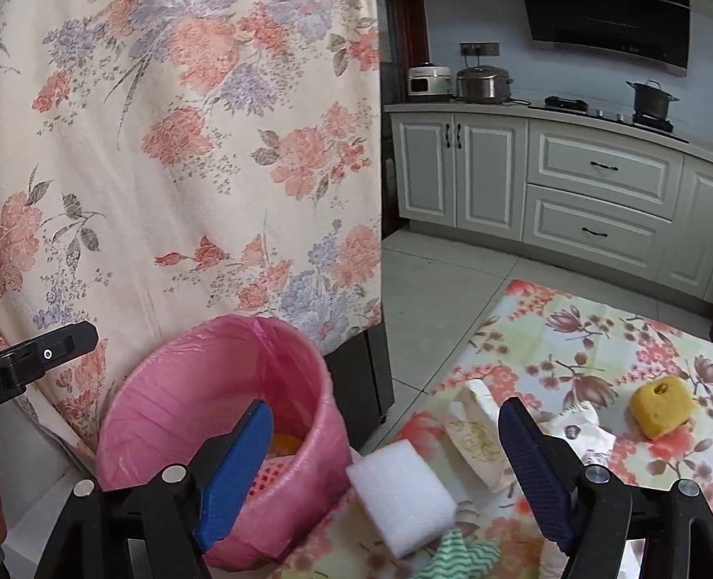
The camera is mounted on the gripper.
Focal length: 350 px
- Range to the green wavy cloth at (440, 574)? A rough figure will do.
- 6 in.
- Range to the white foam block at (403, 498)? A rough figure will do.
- 8 in.
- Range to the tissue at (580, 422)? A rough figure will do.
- 8 in.
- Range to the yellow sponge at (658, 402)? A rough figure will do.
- 9 in.
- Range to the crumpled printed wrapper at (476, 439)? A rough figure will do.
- 10 in.
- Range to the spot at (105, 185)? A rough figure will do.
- 12 in.
